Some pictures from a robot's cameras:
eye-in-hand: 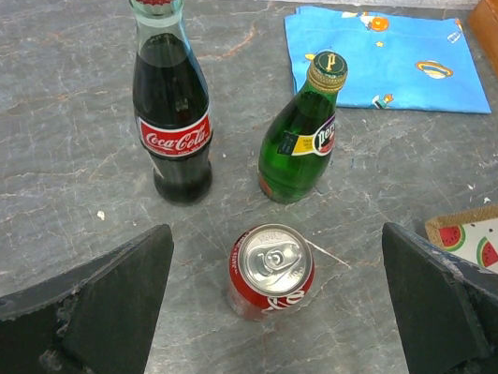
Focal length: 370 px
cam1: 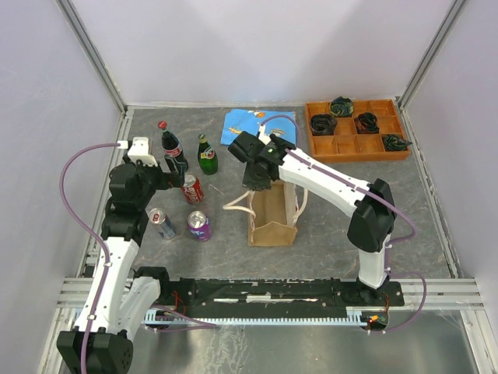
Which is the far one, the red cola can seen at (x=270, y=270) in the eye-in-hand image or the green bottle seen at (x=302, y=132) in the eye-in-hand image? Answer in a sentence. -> The green bottle is farther.
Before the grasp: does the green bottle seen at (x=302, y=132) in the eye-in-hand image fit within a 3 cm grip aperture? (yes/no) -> no
